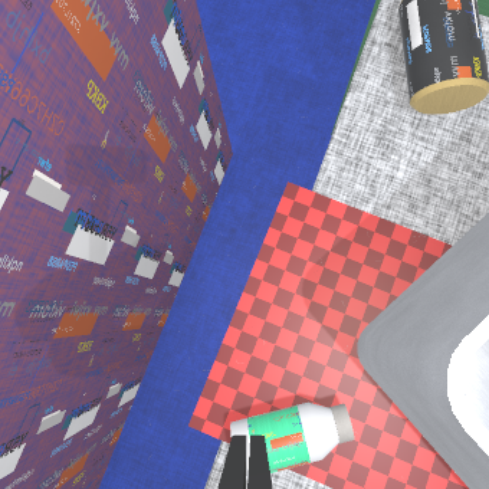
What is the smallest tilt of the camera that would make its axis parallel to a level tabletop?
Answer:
~81 degrees
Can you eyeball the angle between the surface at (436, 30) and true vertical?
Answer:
~62 degrees
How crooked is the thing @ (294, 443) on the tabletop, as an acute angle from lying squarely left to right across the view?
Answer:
~13 degrees
